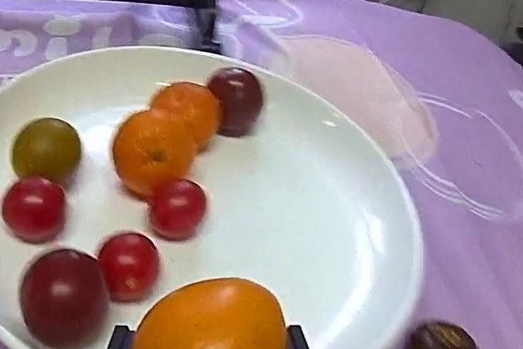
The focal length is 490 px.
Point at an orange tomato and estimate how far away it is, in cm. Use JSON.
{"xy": [211, 344], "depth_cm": 9.8}
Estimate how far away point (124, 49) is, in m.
0.32
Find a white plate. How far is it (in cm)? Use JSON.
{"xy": [311, 216], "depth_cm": 28.4}
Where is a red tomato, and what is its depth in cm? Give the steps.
Pixel: (127, 255)
Edges: (121, 233), (141, 299)
Size in pixels = √((141 - 121)² + (299 - 233)²) = 69 px
True size ≈ 3.1 cm
Distance = focal length × true size / size in pixels = 490 × 3.1 / 69 = 22.0 cm
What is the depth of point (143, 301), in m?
0.22
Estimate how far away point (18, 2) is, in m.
0.39
